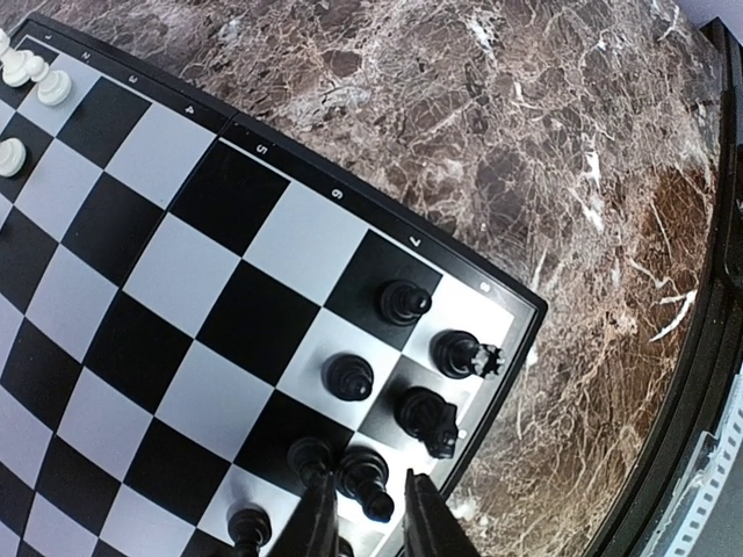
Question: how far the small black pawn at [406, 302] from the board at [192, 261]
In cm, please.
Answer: The estimated distance from the board at [192, 261] to the small black pawn at [406, 302] is 7.3 centimeters.

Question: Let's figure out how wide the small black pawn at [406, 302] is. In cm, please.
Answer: The real width of the small black pawn at [406, 302] is roughly 1.8 centimeters.

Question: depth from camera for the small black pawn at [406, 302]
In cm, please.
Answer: The camera is separated from the small black pawn at [406, 302] by 13.1 centimeters.

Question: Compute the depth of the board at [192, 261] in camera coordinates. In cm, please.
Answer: In camera coordinates, the board at [192, 261] has a depth of 12.6 centimeters.

